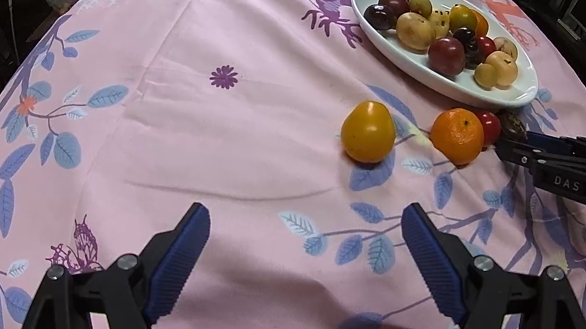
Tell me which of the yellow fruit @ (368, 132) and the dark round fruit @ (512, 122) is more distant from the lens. The dark round fruit
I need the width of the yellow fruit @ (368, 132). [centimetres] 3.8cm
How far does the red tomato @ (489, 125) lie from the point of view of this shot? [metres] 0.202m
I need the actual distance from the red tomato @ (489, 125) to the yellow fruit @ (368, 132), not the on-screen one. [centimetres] 11.9cm
